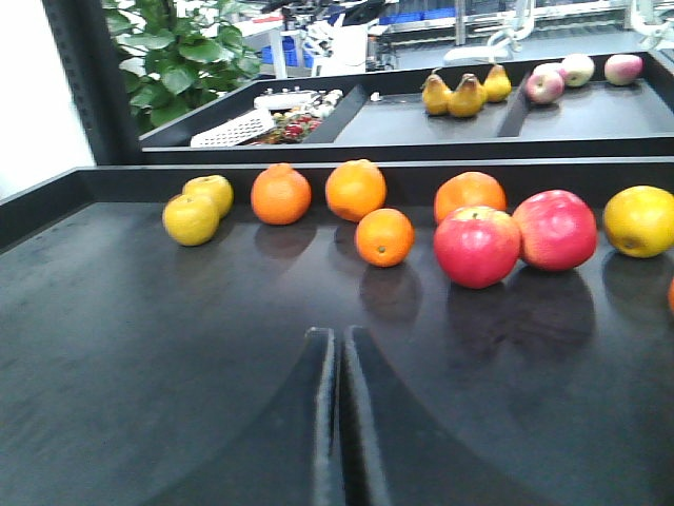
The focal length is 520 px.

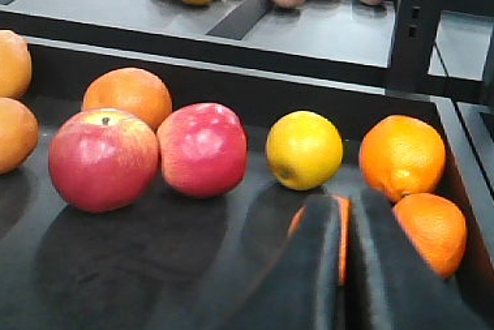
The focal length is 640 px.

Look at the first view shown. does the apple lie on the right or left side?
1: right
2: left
1
